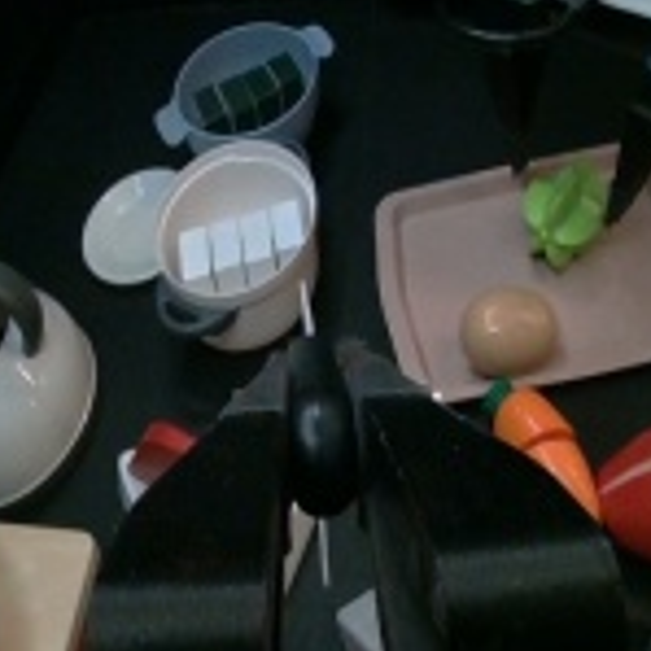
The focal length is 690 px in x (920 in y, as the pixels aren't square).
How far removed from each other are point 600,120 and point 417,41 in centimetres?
17.7

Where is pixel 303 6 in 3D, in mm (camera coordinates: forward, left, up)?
(694, 23, 247)

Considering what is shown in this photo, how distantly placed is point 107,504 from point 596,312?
1.100 ft

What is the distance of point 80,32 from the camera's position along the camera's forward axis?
0.731m

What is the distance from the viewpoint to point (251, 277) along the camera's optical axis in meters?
0.475

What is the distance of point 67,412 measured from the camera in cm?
45.0

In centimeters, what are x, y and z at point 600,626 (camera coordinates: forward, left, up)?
(7.5, -2.9, -2.4)

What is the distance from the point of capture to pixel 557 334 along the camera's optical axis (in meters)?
0.433

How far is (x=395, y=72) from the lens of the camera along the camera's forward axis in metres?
0.622

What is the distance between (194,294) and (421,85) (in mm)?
279

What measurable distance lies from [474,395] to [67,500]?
269 mm

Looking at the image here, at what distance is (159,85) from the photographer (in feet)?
2.173

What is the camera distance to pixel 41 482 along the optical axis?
1.466ft

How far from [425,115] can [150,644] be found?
550mm

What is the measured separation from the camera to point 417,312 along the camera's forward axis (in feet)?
1.579

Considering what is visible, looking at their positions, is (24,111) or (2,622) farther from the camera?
(24,111)

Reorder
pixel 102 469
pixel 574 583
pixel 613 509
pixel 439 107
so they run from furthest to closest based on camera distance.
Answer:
pixel 439 107 → pixel 102 469 → pixel 613 509 → pixel 574 583

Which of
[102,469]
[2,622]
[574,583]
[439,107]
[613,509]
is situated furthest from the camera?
[439,107]

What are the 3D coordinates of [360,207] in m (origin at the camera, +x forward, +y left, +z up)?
(0.545, -0.027, 0.071)

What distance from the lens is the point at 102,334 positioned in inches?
20.35

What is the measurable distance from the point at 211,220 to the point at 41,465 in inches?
6.88

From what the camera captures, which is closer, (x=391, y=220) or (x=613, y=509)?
(x=613, y=509)
